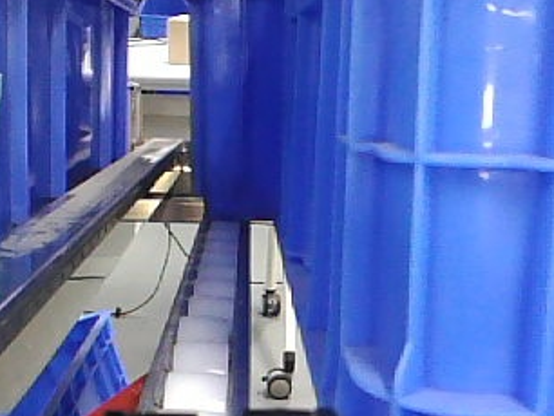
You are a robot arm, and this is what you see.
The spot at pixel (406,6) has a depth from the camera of 7.9 inches.
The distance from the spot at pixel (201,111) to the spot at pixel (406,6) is 17.6 inches.
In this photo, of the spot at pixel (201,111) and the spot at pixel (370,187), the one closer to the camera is the spot at pixel (370,187).
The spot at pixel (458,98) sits 7.7 inches from the camera.
